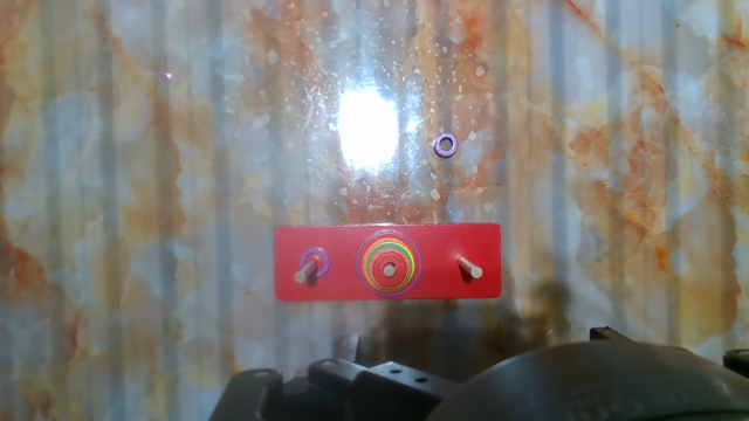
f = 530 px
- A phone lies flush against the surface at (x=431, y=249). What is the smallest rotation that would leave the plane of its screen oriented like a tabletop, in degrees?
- 5°.
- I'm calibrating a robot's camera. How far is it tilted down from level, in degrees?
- 88°.
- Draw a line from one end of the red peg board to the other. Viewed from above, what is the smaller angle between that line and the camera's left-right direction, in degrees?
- 1°.
